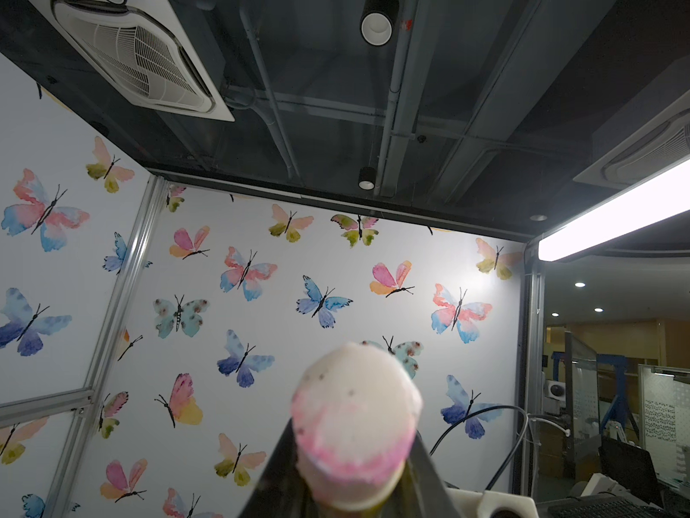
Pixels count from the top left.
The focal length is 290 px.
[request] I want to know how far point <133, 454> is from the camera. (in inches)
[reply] about 26.9 inches
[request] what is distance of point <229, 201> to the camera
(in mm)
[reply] about 809 millimetres
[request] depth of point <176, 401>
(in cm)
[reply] about 70.5 centimetres
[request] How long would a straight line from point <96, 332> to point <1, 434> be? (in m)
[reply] about 0.223 metres
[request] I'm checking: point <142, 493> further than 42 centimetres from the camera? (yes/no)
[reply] yes
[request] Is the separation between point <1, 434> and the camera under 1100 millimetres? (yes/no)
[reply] yes
